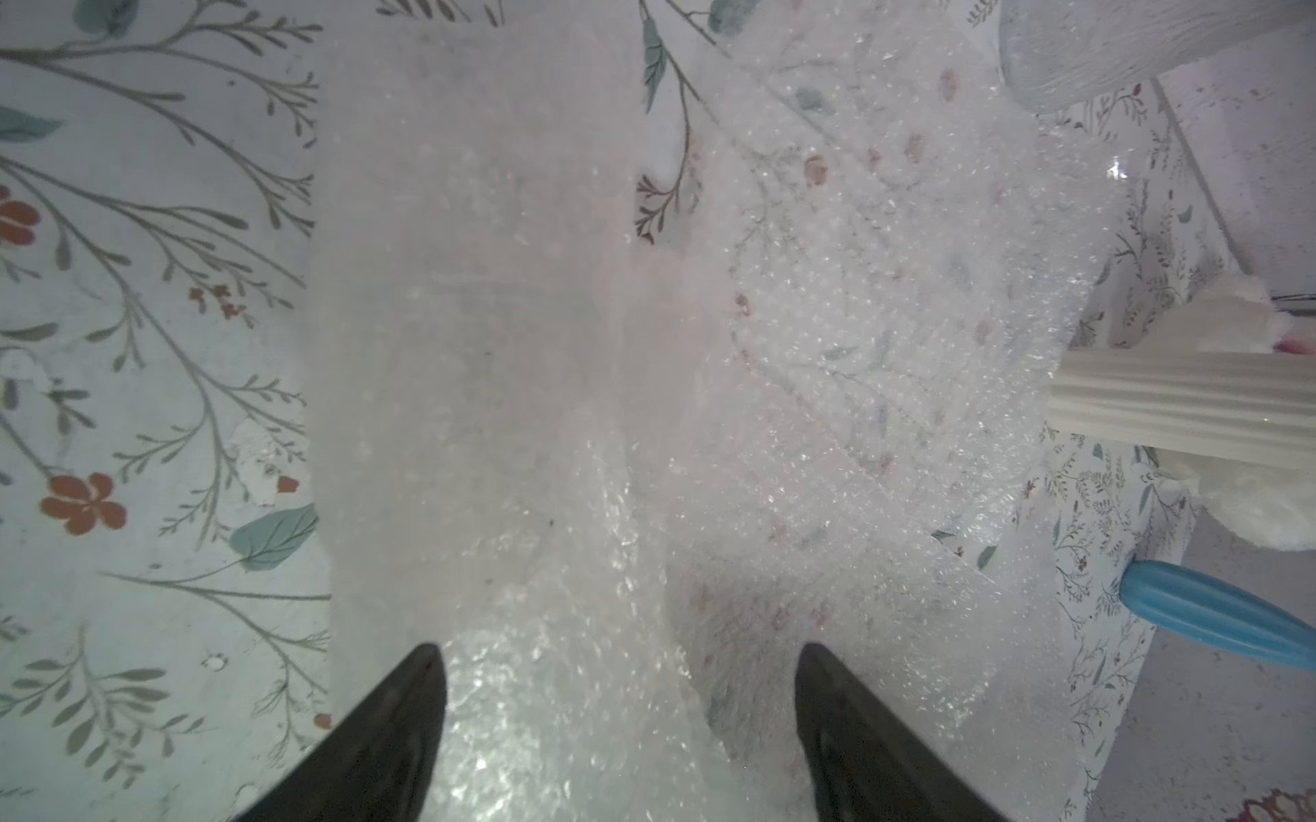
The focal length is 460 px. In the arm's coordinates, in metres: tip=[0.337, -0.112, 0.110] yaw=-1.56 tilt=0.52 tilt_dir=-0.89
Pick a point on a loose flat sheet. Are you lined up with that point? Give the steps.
Loose flat sheet: pixel (890, 320)
Spot straight below the gripper: (524, 502)
Error right in the image ≈ 0.203 m
Error up in the image ≈ 0.069 m
Image right, in the arm's axes = (cos(yaw), sin(yaw)) = (cos(-1.56), sin(-1.56)) = (0.011, -1.000)
Image up, in the arm's axes = (-sin(yaw), cos(yaw)) = (1.000, 0.011)
Move = error right × image right + error up × image up = 0.203 × (0.011, -1.000) + 0.069 × (1.000, 0.011) = (0.071, -0.202) m
Goal = tip + move = (0.337, -0.112) + (0.071, -0.202) = (0.408, -0.314) m
Distance to move = √(0.071² + (-0.202)²) = 0.214 m
Lined up (within 0.02 m)? 0.214 ≥ 0.02, so no
